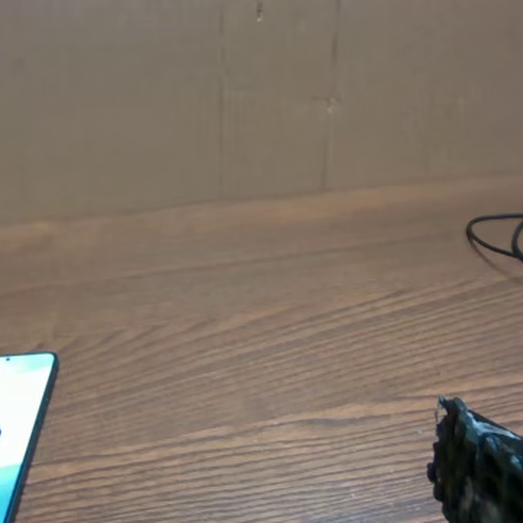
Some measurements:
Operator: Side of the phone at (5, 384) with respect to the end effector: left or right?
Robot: left
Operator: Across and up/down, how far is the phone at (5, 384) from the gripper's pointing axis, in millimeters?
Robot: 153 mm left / 156 mm down
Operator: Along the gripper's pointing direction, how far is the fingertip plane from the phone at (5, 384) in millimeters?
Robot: 194 mm
